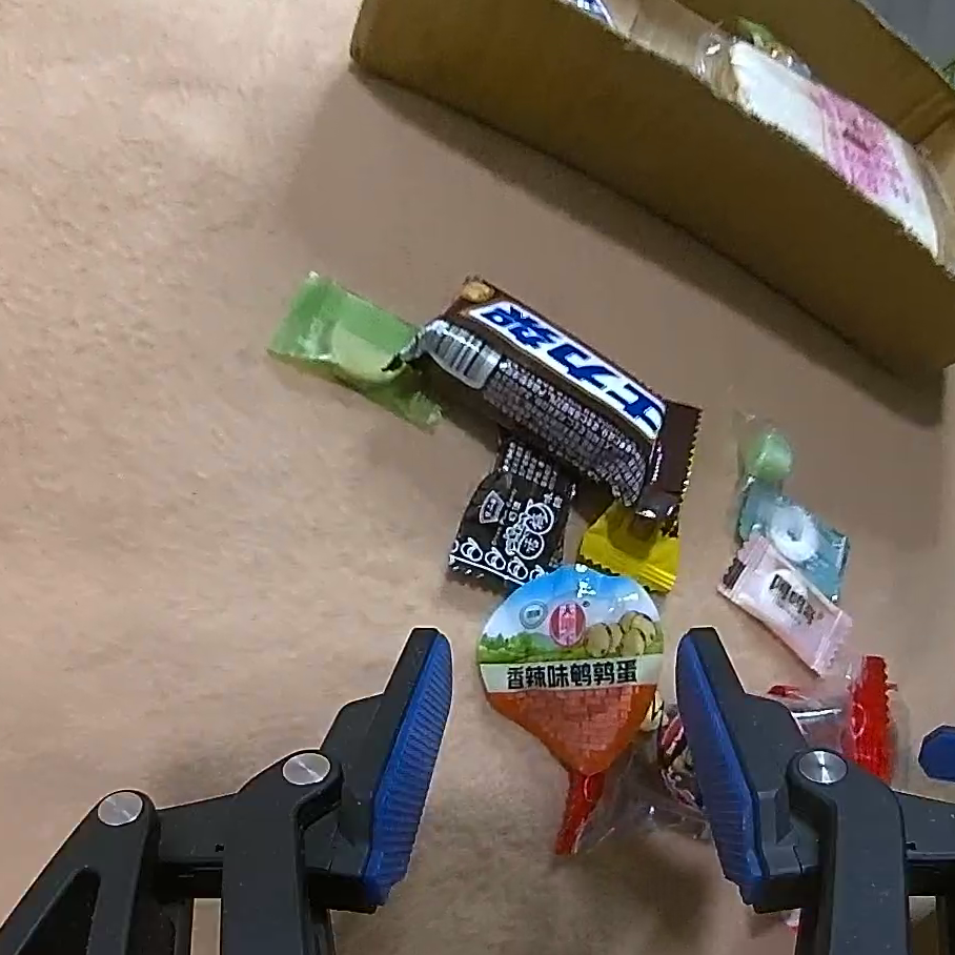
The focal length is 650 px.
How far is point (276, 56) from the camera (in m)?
0.161
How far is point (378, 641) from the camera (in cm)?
13.8
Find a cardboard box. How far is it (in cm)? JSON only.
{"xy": [450, 23], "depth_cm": 14.6}
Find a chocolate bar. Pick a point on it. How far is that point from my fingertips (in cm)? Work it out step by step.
Where the fingertips would meet: at (564, 645), depth ~ 13.1 cm
Chocolate bar: at (532, 374), depth ~ 14.4 cm
Ahead = object depth - fingertip depth = 14.4 - 13.1 = 1.3 cm
Right of the fingertips ~ -0.7 cm
Down from the fingertips ~ -5.8 cm
Total distance = sqrt(ahead**2 + right**2 + down**2) = sqrt(1.3**2 + (-0.7)**2 + (-5.8)**2) = 6.0 cm
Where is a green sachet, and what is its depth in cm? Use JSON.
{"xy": [333, 331], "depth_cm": 14.8}
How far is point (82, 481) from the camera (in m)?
0.116
